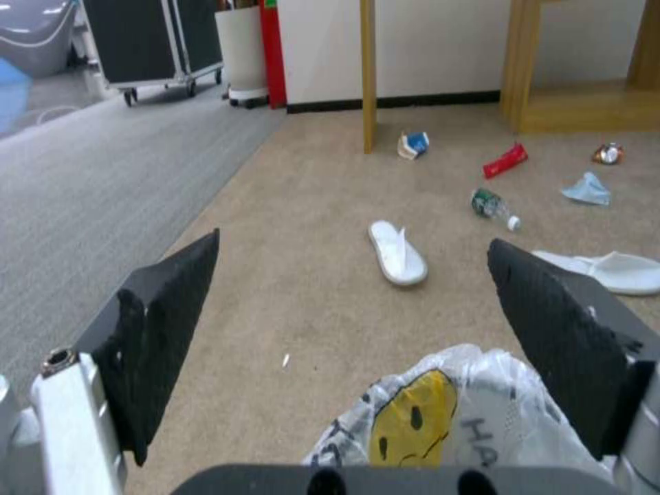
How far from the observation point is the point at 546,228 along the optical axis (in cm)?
91.0

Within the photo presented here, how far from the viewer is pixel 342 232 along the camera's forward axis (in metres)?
1.007

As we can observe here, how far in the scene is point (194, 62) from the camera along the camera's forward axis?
2.772 metres

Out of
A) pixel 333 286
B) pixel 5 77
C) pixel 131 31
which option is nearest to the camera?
pixel 333 286

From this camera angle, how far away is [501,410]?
0.874ft

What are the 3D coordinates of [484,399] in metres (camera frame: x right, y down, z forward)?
(0.125, 0.092, 0.272)

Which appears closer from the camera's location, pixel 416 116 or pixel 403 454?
pixel 403 454

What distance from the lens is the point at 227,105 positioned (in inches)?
98.28

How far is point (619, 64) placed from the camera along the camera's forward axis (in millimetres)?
1665

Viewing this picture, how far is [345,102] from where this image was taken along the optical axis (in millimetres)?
2013

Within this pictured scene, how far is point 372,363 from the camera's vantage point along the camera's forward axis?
2.131 ft

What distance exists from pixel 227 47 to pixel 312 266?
181.3cm

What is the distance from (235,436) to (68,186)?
1565 mm

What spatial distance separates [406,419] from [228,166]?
1447 millimetres

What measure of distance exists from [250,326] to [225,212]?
0.533 m

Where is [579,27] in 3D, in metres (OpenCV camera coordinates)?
(1.235, -0.834, 1.654)

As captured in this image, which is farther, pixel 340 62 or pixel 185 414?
pixel 340 62

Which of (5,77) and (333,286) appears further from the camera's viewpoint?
(5,77)

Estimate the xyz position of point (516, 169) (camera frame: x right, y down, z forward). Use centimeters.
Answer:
(66.8, -21.9, 120.1)

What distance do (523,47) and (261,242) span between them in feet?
4.239

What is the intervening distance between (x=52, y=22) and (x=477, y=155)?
5.778m

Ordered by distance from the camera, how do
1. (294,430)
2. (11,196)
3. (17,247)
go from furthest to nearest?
(11,196), (17,247), (294,430)

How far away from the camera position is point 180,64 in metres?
2.628
